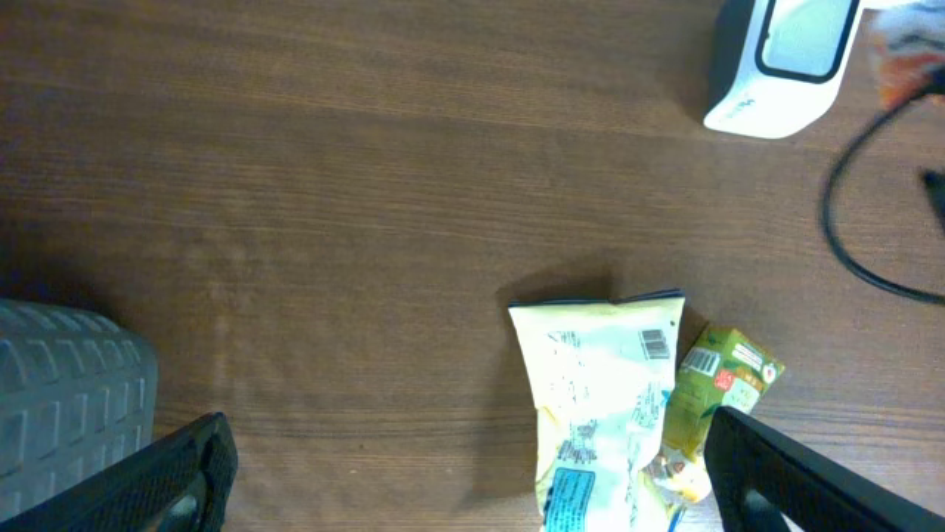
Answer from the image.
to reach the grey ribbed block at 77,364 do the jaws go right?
no
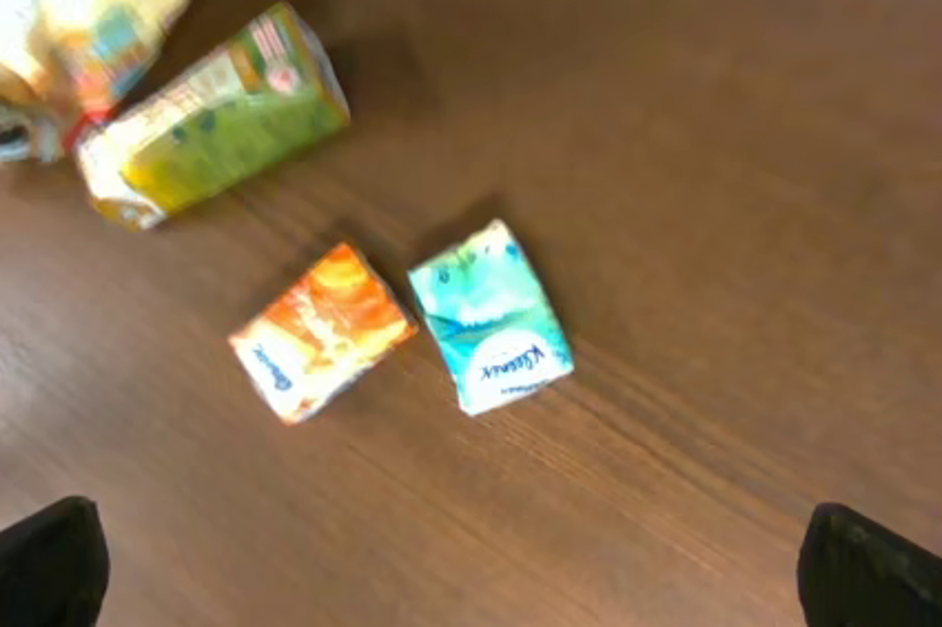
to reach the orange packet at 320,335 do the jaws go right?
no
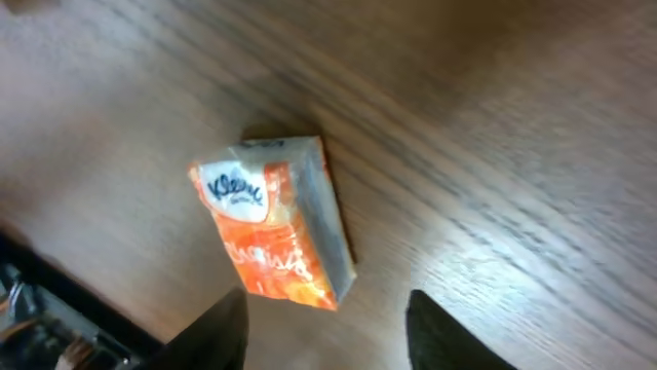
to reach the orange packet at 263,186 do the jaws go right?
no
